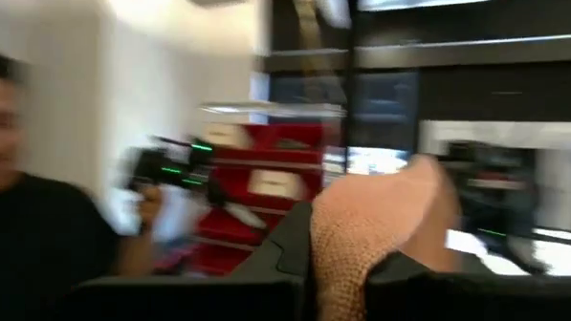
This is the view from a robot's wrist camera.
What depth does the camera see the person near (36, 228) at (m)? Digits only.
0.49
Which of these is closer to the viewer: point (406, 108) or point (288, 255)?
point (288, 255)
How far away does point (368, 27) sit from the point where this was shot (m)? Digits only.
2.39
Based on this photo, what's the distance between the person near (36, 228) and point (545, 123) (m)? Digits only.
2.63
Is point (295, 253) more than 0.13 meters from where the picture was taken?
nope
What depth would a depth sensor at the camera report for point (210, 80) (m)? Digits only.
2.61
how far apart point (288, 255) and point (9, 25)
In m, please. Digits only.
2.68
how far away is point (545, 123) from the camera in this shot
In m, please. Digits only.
2.02
